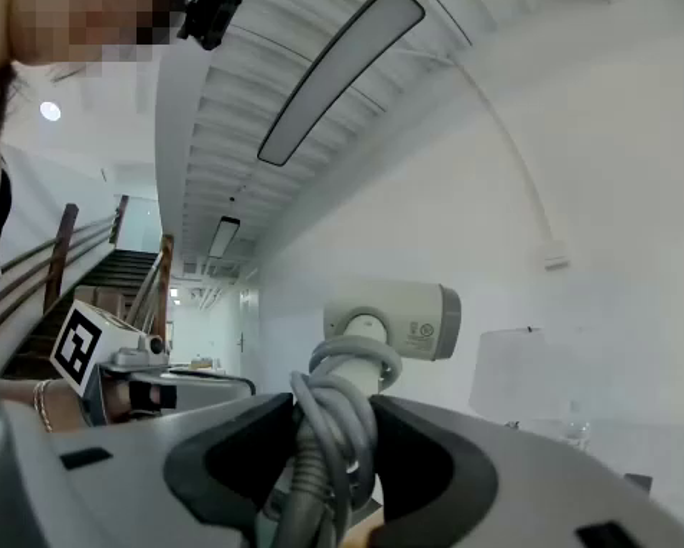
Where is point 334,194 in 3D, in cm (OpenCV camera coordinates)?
(-6.8, -70.5, 187.1)

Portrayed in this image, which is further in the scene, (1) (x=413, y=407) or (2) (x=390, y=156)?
(2) (x=390, y=156)

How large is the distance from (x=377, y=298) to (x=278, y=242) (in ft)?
9.533

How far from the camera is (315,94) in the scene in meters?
0.953

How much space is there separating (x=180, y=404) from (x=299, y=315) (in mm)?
2024

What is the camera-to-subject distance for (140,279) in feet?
11.047

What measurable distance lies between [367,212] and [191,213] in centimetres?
263.2

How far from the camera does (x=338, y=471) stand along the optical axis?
2.76 inches

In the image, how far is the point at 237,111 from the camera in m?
1.385

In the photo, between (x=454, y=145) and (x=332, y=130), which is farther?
(x=332, y=130)

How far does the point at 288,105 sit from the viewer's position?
101.3 cm

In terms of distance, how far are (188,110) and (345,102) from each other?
1.163 meters

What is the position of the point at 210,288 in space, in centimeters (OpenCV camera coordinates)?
(-312.9, 31.4, 464.0)

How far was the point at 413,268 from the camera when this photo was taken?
111.2cm

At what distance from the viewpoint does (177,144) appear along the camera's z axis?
1.419 metres

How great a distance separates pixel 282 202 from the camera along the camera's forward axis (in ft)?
8.926

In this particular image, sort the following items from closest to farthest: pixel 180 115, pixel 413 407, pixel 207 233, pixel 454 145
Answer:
pixel 413 407 < pixel 454 145 < pixel 180 115 < pixel 207 233

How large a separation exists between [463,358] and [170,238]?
12.245 feet

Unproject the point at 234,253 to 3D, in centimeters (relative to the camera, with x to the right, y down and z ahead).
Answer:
(-204.1, -40.3, 386.3)

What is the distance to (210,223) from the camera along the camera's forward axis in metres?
3.022

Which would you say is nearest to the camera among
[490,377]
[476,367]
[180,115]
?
[490,377]

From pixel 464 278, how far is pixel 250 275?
379.6cm

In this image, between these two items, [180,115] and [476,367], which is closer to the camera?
[476,367]
